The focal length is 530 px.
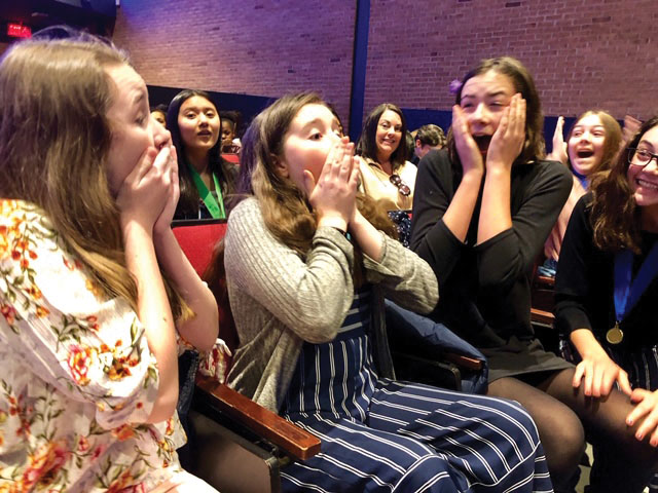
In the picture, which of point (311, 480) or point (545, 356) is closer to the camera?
point (311, 480)

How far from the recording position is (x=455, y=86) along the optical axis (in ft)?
5.98

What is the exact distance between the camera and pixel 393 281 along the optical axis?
1.55 m

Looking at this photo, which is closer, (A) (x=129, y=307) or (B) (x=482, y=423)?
(A) (x=129, y=307)

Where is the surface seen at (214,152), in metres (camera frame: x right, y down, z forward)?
(-0.71, -0.58, 3.29)

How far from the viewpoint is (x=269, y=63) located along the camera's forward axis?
8.86 metres

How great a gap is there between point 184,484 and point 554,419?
1013mm

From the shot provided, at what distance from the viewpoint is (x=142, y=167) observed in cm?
102

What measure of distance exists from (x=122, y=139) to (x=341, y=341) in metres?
0.79

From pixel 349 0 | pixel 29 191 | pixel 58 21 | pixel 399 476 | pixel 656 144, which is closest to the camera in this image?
pixel 29 191

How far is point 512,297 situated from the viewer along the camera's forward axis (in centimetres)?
174

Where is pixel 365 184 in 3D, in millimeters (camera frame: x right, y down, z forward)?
(251, -427, 3666)

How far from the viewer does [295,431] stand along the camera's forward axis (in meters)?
1.14

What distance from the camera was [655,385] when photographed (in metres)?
1.67

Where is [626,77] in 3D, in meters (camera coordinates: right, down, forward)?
(3.28, -1.86, 5.88)

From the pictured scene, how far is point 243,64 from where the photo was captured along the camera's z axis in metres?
9.15

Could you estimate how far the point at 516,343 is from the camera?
5.76ft

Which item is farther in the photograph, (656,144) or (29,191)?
(656,144)

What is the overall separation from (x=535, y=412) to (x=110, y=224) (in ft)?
4.08

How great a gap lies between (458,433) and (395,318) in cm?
47

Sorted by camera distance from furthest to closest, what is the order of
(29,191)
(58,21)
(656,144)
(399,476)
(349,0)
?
1. (58,21)
2. (349,0)
3. (656,144)
4. (399,476)
5. (29,191)

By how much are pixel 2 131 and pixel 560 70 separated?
6.57m

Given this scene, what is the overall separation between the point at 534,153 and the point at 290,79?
7.42m
